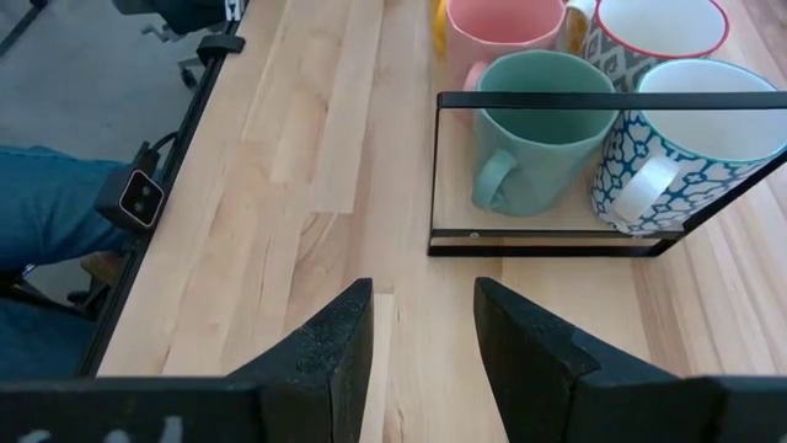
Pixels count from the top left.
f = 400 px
(1) What camera-frame translation would place the blue-patterned white mug at pixel column 681, row 154 exactly where the handle at pixel column 646, row 186 is (left/right, up/down, forward/back)? In mm, please.
Solution: 17mm left; 18mm down; 5mm forward
(2) Is the handle narrow enough to fit between fingers with a 40mm opening? Return a boolean.
Solution: true
